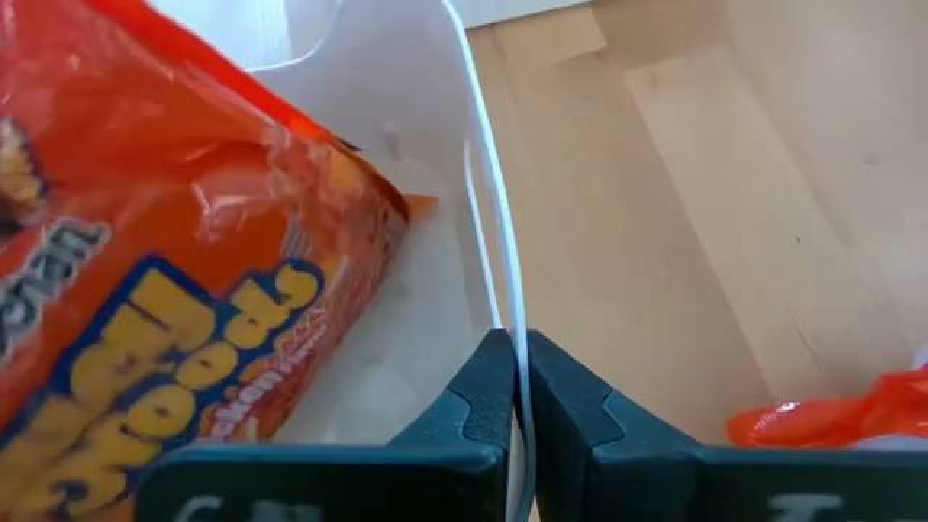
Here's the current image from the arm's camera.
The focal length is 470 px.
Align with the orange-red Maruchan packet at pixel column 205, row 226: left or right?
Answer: Should be left.
